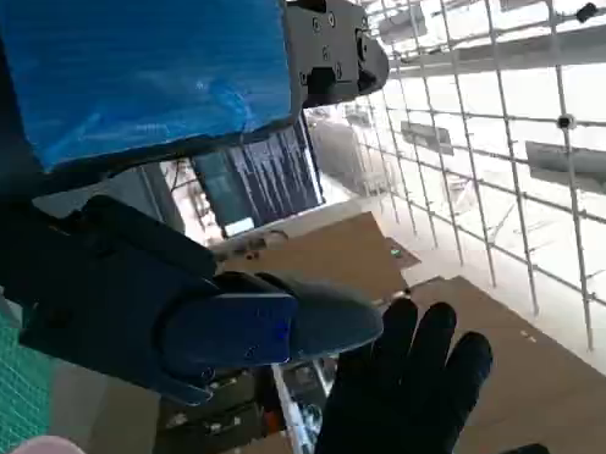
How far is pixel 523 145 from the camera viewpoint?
3188 millimetres

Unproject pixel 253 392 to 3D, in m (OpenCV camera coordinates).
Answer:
(-0.303, 1.012, 2.954)

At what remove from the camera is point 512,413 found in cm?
219.6

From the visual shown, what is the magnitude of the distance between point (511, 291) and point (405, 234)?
153.8 cm

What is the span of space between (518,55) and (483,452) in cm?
227.4

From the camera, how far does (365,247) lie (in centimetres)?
388.4

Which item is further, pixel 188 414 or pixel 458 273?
pixel 458 273

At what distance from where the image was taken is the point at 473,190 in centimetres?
393.2

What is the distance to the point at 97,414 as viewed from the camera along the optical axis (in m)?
2.115

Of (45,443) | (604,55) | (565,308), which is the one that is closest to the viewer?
(45,443)

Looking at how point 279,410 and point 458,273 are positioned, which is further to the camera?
point 458,273

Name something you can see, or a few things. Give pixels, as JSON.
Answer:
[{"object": "glove", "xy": [420, 408]}]

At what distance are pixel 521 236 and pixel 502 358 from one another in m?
1.279

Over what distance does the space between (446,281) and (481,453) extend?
1534 mm

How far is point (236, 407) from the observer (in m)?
2.863

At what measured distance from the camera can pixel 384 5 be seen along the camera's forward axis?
168.84 inches

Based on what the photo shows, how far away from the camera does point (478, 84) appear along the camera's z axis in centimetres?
344.9

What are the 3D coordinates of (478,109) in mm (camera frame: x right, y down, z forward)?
(1308, -880, 3545)
